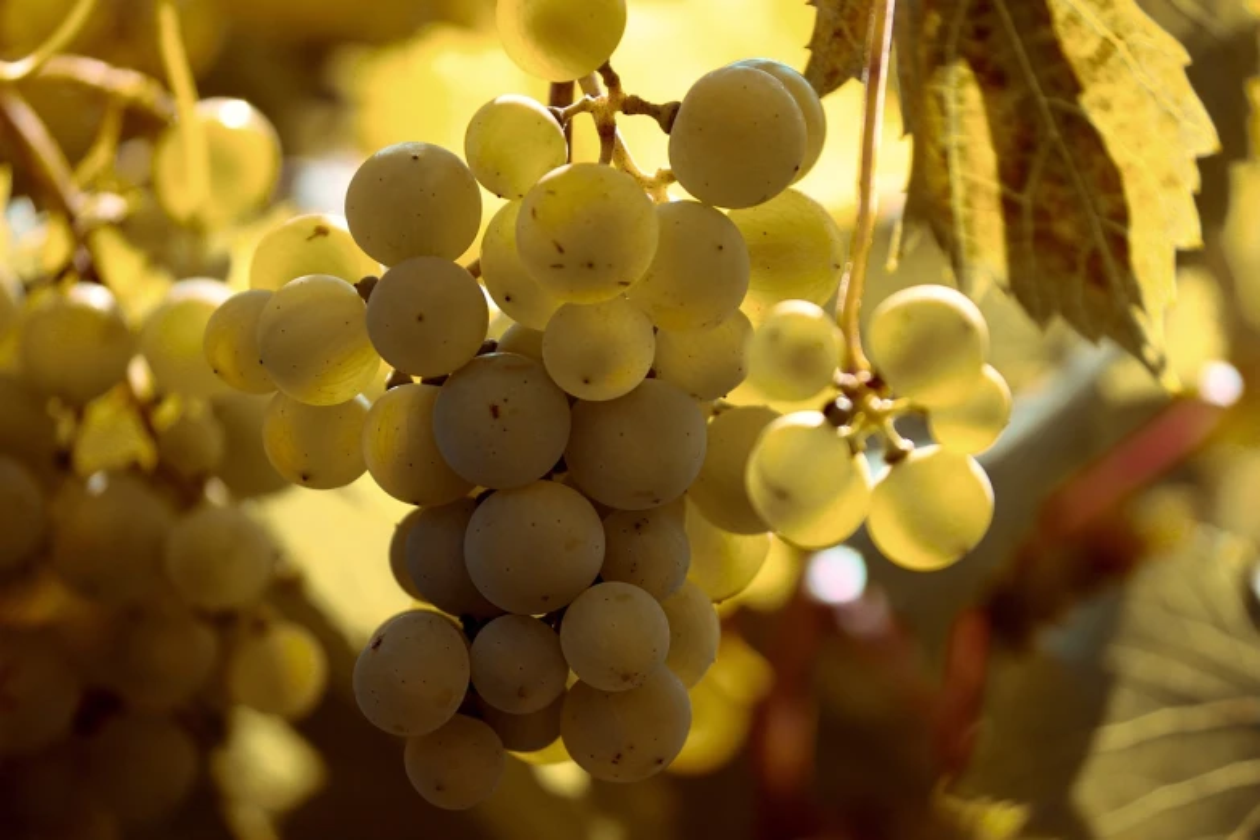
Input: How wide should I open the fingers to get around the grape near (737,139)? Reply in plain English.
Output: Somewhere near 1.6 cm.
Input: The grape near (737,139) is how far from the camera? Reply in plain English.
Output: The depth is 21.4 cm.
